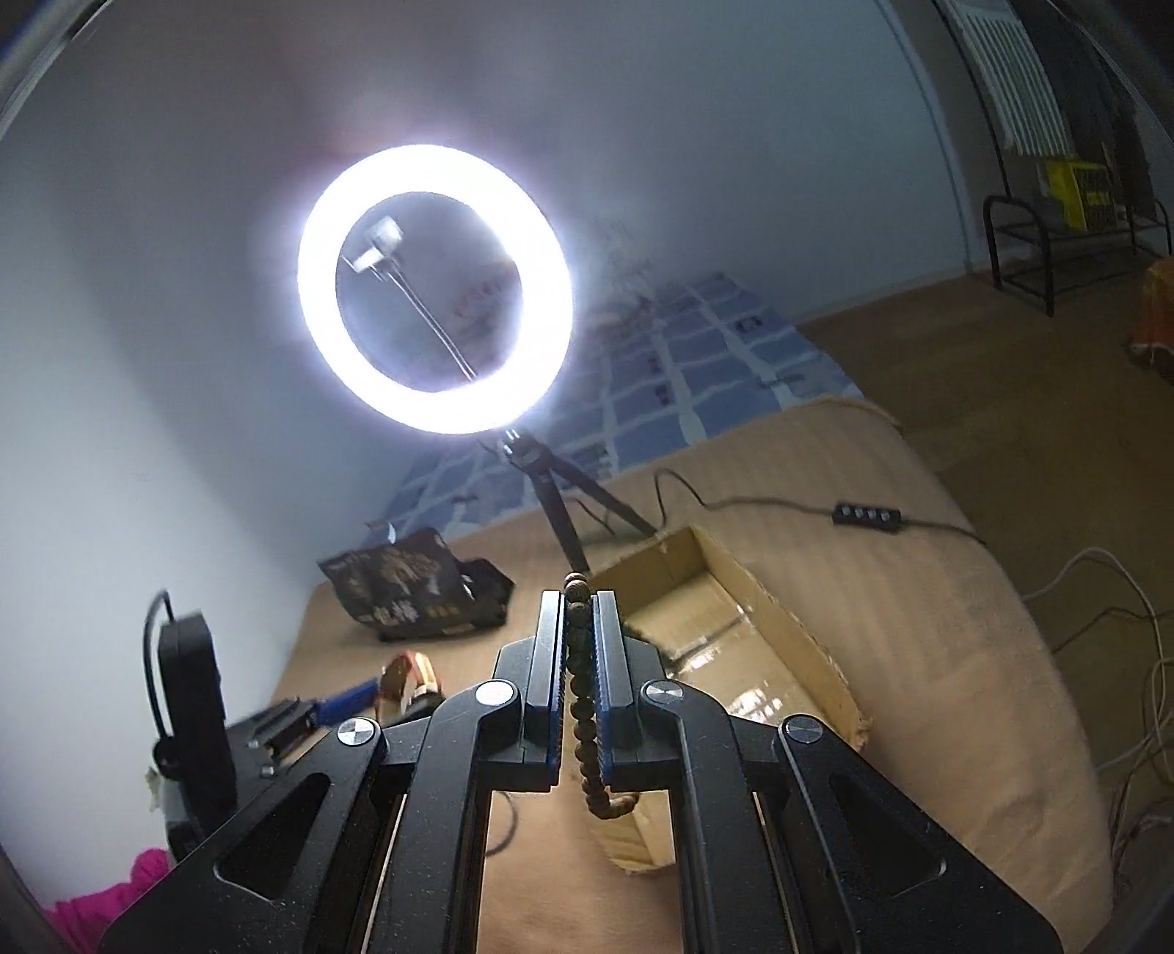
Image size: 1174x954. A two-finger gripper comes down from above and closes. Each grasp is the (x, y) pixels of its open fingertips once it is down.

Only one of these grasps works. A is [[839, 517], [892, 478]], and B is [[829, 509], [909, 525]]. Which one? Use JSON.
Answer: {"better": "B", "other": "finger_hits_object"}

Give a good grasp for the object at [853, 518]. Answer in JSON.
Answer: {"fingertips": [[825, 521], [909, 524]]}

